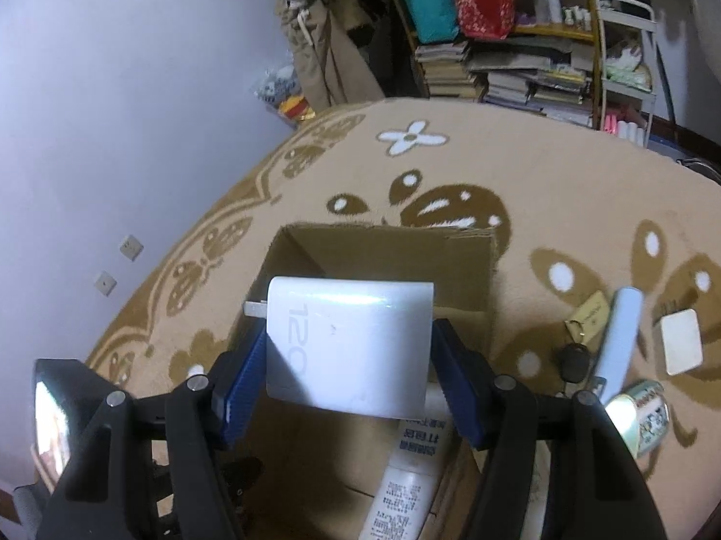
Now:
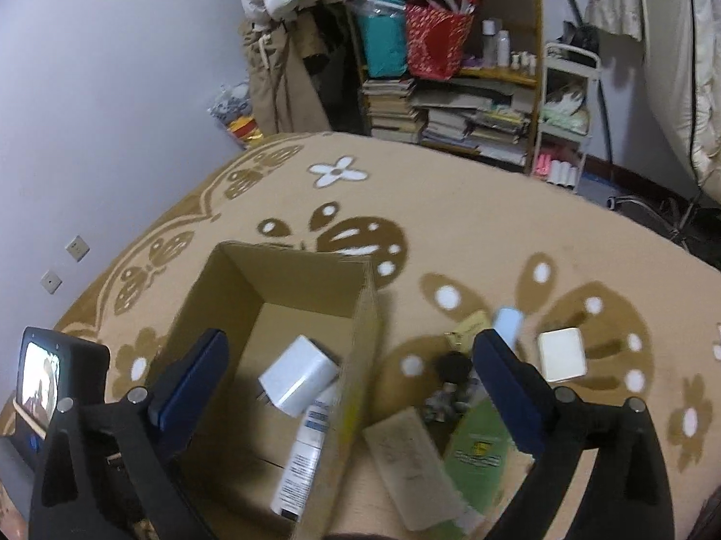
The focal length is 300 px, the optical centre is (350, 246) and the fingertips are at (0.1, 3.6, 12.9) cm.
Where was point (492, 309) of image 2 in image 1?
[609, 290]
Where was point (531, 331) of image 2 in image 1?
[648, 313]
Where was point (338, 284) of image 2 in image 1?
[447, 266]
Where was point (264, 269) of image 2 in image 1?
[343, 254]
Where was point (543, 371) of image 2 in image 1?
[665, 362]
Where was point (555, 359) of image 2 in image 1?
[675, 347]
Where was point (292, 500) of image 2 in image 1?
[385, 534]
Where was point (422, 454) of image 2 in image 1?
[541, 476]
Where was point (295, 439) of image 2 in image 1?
[388, 464]
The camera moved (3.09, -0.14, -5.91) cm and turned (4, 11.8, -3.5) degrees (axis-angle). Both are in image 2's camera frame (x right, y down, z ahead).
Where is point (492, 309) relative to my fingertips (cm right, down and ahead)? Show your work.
In image 1: (609, 290)
Lens distortion: too large to triangulate
Depth ≈ 28.1 cm
Right of the camera ≈ 14.7 cm
Down from the camera ≈ 6.6 cm
Offset = (right, down, depth) - fingertips = (14.7, 6.6, 28.1) - (0.1, 3.6, 12.9) = (14.6, 3.0, 15.2) cm
Between the fingers? no
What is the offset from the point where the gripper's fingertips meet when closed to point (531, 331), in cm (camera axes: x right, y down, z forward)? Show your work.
In image 1: (648, 313)
Lens distortion: too large to triangulate
Depth ≈ 25.6 cm
Right of the camera ≈ 18.4 cm
Down from the camera ≈ 8.6 cm
Offset = (right, down, depth) - fingertips = (18.4, 8.6, 25.6) - (0.1, 3.6, 12.9) = (18.3, 5.0, 12.7) cm
Between the fingers? no
